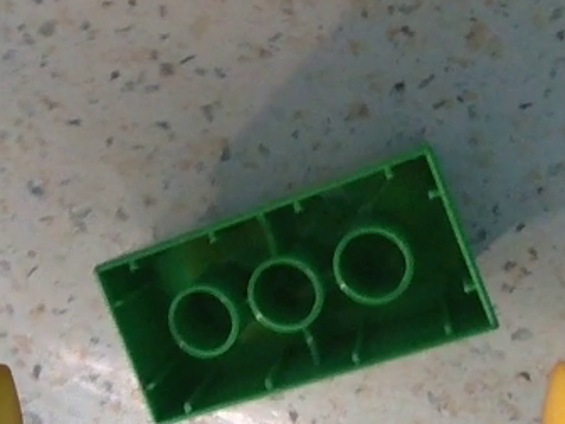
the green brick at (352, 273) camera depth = 11 cm.
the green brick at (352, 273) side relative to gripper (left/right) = Right.
